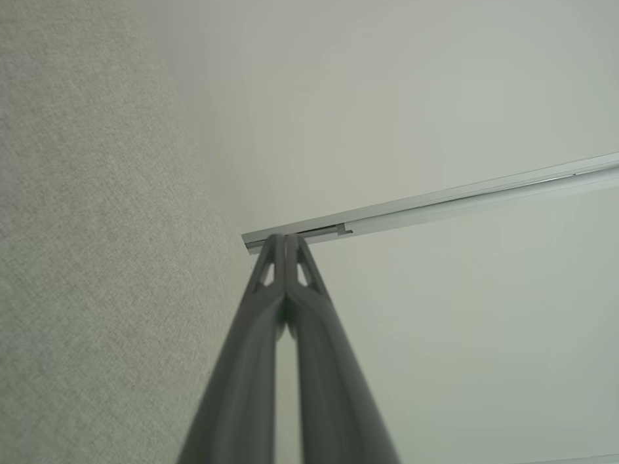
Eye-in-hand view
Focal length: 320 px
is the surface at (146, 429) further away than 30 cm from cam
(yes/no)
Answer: no
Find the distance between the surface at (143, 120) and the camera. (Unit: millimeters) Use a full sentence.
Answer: Relative to the camera, the surface at (143, 120) sits at a depth of 264 mm.
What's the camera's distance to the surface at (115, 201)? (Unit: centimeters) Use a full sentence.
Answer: From where the picture was taken, the surface at (115, 201) is about 20.9 cm away.
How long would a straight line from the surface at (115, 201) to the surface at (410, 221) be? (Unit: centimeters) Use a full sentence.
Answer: Going straight from the surface at (115, 201) to the surface at (410, 221) covers 64.5 cm.
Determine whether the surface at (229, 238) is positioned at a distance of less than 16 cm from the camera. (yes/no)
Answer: no
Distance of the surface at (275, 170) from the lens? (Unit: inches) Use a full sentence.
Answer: Looking through the camera, the surface at (275, 170) is about 27.2 in away.
